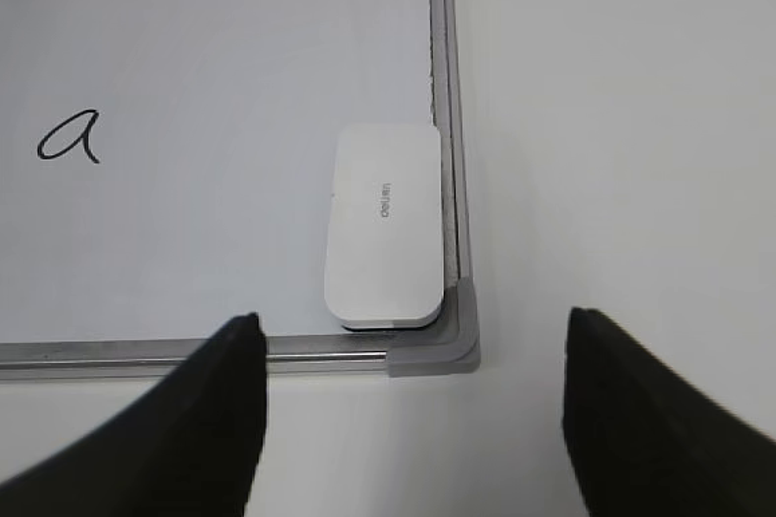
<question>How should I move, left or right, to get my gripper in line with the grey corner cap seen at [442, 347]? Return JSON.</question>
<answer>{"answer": "right"}</answer>
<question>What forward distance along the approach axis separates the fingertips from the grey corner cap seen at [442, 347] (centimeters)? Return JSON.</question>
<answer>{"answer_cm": 17.1}</answer>
